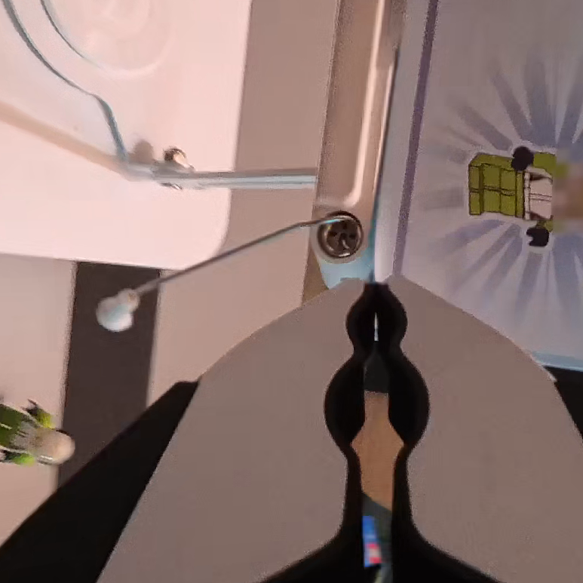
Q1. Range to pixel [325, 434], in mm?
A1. approximately 85 millimeters

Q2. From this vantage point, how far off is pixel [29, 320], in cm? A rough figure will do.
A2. approximately 28 centimeters

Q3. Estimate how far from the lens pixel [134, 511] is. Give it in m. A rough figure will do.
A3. approximately 0.08 meters

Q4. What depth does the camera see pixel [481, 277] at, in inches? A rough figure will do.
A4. approximately 6 inches

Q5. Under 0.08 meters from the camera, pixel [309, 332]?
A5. no

